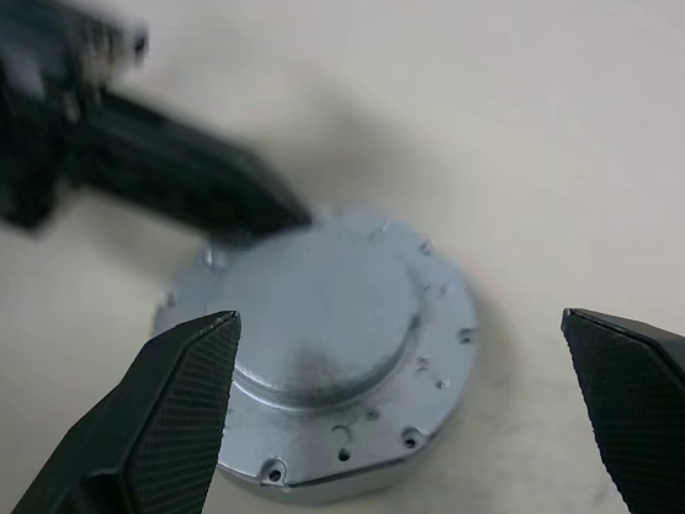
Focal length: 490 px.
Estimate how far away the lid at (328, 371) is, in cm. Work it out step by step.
True size ≈ 8.0 cm
Opposite edges: (289, 232), (362, 493)
Size in pixels = sqrt((362 - 289)^2 + (493 - 232)^2) = 271 px
Depth = focal length * true size / size in pixels = 490 * 8.0 / 271 = 14.5 cm
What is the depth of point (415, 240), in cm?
15.9
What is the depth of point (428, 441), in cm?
12.9
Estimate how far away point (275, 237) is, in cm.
15.3
